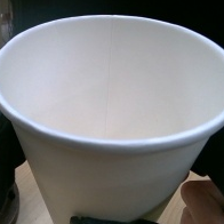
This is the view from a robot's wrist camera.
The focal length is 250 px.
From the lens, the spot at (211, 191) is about 150 mm away.
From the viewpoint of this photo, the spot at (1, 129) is 71 mm away.
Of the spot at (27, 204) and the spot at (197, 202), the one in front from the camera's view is the spot at (197, 202).
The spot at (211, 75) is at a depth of 79 mm.
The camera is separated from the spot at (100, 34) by 95 mm.
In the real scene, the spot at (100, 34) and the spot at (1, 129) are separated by 51 mm, point to point.
